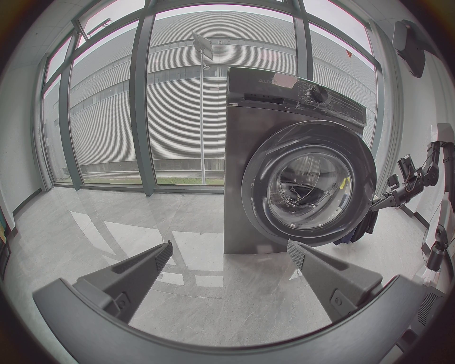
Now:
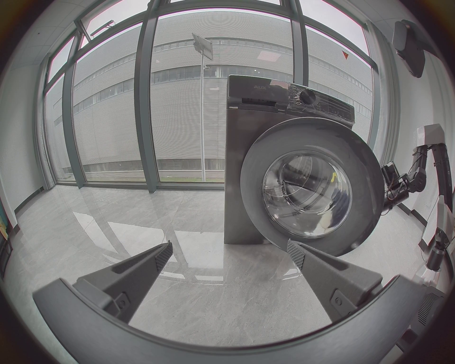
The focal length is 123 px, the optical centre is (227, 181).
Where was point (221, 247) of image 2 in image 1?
[220, 257]
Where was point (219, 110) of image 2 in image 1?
[219, 110]
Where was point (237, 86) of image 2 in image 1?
[239, 80]
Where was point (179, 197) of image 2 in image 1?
[177, 200]
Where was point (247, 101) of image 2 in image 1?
[250, 97]
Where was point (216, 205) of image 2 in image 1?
[215, 209]
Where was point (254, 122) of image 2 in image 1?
[258, 122]
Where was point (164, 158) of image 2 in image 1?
[164, 158]
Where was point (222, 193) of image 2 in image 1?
[222, 196]
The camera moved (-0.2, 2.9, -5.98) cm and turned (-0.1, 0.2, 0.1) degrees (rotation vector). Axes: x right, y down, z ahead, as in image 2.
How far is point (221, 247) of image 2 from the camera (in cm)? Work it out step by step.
Match in image 1: (220, 257)
Lens distortion: too large to triangulate
Estimated depth ≈ 68.8 cm
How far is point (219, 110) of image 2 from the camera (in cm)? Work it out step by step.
Match in image 1: (219, 110)
Lens distortion: too large to triangulate
Estimated depth ≈ 103.8 cm
